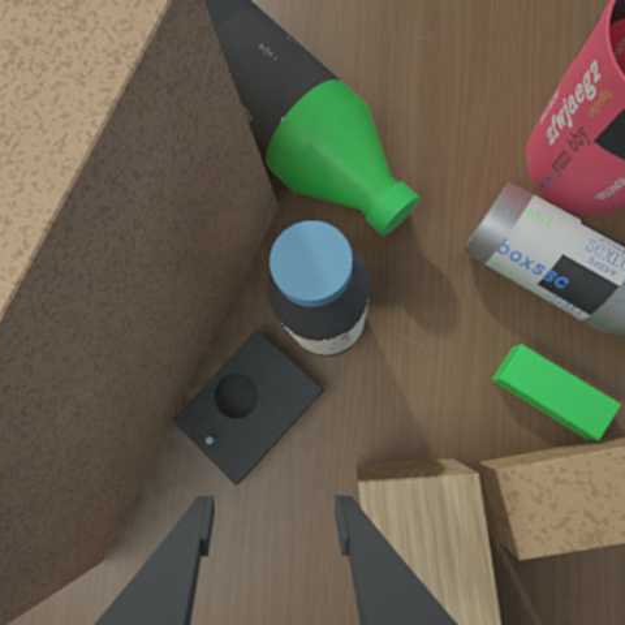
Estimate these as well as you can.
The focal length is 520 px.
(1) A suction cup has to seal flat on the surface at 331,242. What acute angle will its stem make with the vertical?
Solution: 0°
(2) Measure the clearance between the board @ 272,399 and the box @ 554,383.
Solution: 0.100 m
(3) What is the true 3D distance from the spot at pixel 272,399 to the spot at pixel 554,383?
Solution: 0.159 m
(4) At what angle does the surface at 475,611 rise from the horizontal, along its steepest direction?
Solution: 0°
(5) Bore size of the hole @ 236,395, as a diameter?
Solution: 0.028 m
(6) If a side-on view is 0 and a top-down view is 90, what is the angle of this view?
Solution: 80°
